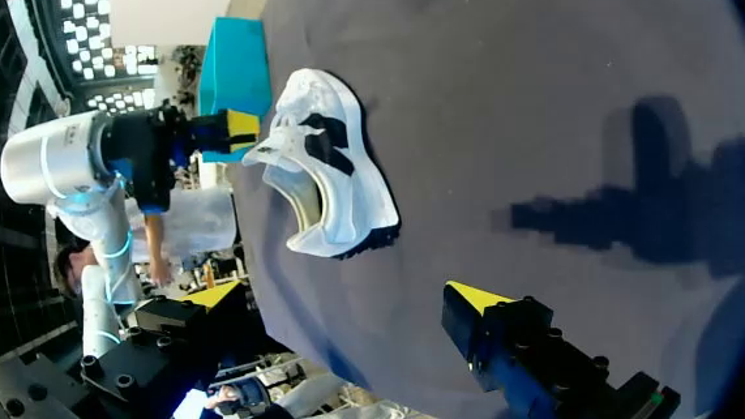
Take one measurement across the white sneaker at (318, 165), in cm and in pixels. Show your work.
Real size ≈ 13.2 cm
Opposite edges: (267, 183), (365, 149)
Apparent size = √((365 - 267)² + (183 - 149)²) = 104 px
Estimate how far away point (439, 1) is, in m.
0.230
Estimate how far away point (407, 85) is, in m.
0.286
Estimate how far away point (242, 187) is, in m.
0.927
